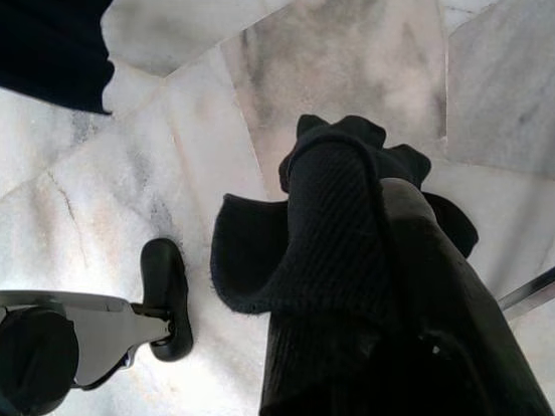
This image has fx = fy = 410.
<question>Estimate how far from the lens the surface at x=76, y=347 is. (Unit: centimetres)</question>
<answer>37.0 cm.</answer>
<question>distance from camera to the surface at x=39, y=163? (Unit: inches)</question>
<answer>27.9 in.</answer>
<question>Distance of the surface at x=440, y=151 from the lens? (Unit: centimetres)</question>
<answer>59.4 cm.</answer>
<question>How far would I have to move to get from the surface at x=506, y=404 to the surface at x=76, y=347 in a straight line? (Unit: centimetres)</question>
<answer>37.7 cm.</answer>
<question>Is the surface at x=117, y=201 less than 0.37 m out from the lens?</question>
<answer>No.</answer>
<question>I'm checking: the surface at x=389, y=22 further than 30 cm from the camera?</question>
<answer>Yes.</answer>
